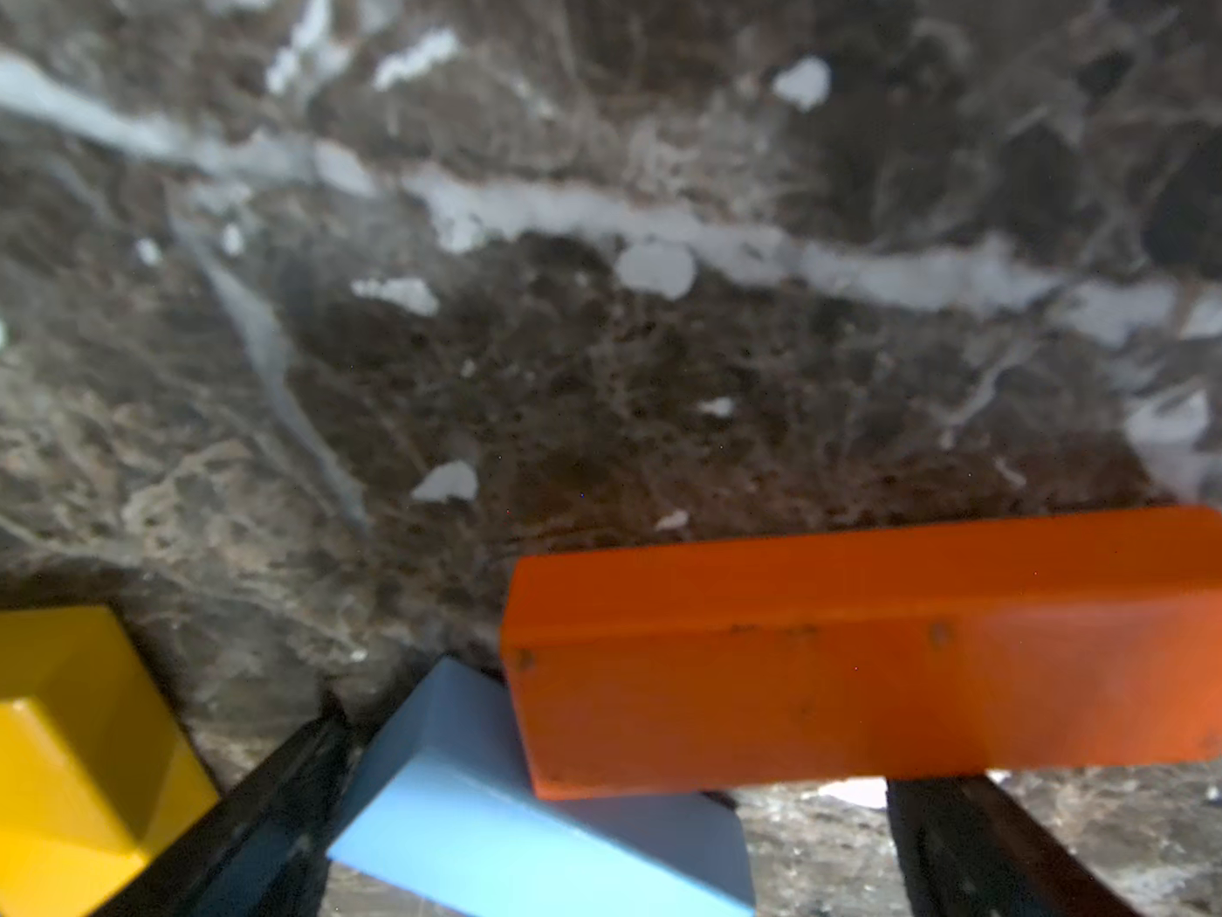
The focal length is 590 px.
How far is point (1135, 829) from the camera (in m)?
0.106
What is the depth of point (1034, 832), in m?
0.068
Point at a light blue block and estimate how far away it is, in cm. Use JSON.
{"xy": [449, 827], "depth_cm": 8.1}
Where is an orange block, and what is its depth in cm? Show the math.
Location: (1060, 642)
Edges: (900, 530), (917, 777)
Size in pixels = sqrt((917 - 900)^2 + (777 - 530)^2) = 248 px
Actual size ≈ 3.0 cm
Depth = focal length * actual size / size in pixels = 590 * 3.0 / 248 = 7.1 cm
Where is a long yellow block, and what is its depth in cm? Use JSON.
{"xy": [6, 726], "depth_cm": 7.1}
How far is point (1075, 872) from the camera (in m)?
0.063
